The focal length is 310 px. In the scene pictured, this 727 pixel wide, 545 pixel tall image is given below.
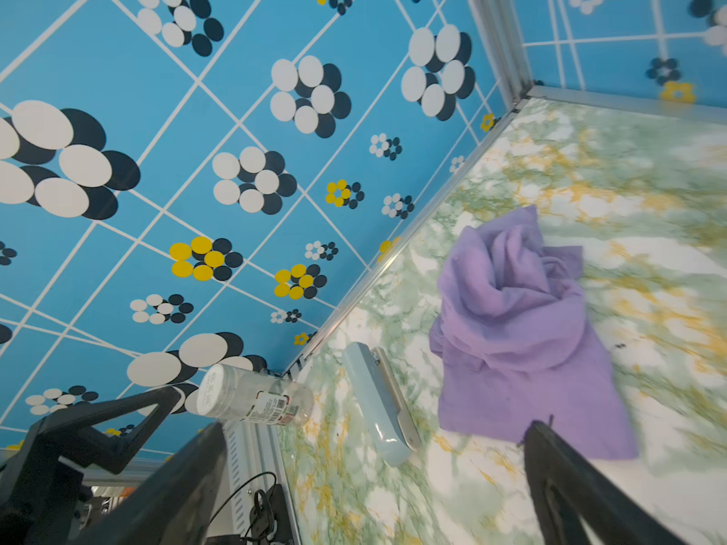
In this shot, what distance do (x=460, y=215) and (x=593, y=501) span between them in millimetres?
463

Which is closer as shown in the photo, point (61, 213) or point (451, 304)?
point (451, 304)

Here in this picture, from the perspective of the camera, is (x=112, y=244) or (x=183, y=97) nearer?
(x=183, y=97)

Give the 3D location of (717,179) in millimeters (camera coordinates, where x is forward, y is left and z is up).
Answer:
(299, -365, 91)

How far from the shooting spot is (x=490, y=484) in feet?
1.06

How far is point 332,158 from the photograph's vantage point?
491 mm

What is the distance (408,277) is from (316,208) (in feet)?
0.63

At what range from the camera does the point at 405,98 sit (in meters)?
0.49

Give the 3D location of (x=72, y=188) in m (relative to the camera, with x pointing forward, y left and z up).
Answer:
(0.377, 0.353, 0.096)

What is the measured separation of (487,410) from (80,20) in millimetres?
572

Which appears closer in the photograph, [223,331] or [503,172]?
[503,172]

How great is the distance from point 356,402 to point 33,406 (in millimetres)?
506

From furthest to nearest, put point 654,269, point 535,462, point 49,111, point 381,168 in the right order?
point 381,168 > point 49,111 > point 654,269 > point 535,462

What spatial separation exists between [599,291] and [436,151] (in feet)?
1.16

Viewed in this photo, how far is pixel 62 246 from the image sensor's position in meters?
0.40

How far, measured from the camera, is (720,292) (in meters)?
0.27

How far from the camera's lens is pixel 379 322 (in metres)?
0.51

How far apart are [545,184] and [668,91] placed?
0.17 m

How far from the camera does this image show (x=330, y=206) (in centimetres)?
53.2

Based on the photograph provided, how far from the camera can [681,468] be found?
243 mm

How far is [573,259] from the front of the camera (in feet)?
1.16

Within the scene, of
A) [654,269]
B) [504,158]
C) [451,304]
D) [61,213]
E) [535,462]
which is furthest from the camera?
[504,158]

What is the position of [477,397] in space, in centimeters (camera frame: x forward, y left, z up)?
(34.5, -13.0, -13.2)
